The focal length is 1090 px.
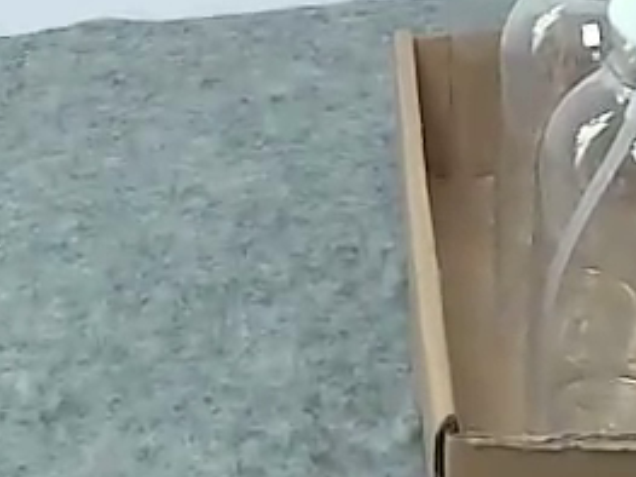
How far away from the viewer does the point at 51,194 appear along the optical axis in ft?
1.28

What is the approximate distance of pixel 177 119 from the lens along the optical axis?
415mm

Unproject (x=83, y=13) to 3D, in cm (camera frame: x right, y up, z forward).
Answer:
(-10.2, 9.7, 49.0)

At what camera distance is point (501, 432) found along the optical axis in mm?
281

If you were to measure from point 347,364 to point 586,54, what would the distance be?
4.35 inches

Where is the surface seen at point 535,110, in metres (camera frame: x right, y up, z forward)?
(0.050, 0.029, 0.259)

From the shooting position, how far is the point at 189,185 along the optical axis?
384mm

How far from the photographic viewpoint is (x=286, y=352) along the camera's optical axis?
1.029 feet

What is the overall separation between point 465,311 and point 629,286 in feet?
0.31

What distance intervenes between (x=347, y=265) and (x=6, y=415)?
112mm

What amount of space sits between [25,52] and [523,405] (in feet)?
0.94

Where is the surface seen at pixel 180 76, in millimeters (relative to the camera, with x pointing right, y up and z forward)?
(-54, 63, 439)

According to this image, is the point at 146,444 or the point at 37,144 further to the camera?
the point at 37,144

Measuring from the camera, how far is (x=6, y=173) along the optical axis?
40.5 cm

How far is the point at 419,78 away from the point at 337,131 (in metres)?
0.05

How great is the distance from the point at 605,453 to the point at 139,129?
25.0cm

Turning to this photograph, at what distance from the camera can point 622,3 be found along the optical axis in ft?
0.64

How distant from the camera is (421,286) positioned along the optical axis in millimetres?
241

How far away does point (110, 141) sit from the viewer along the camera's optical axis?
0.41 meters
